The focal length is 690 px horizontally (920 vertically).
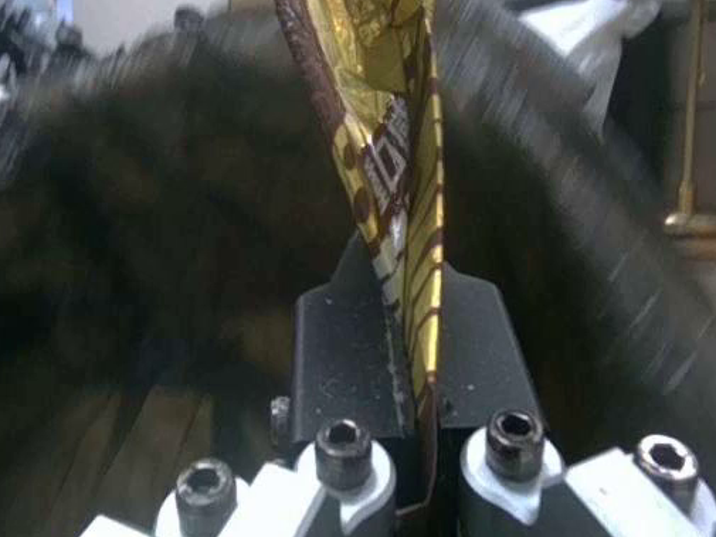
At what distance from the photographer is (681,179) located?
53.24 inches

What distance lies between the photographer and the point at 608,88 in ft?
4.58

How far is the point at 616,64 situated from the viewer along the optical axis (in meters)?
1.39

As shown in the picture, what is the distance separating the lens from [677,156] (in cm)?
135.7

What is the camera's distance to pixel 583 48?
1.33 metres
